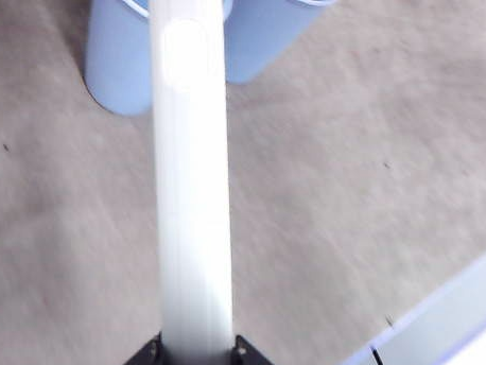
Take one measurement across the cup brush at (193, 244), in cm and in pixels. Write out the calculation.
True size ≈ 1.7 cm
Edges: (159, 245), (229, 243)
Size in pixels = √((229 - 159)² + (245 - 243)²) = 70 px
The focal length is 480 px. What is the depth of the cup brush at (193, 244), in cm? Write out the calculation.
Depth = focal length · true size / size in pixels = 480 · 1.7 / 70 = 11.7 cm
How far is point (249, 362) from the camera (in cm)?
11.2
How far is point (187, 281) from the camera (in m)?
0.114
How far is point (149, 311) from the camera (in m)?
0.326
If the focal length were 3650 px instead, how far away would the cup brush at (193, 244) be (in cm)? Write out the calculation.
Depth = focal length · true size / size in pixels = 3650 · 1.7 / 70 = 88.6 cm
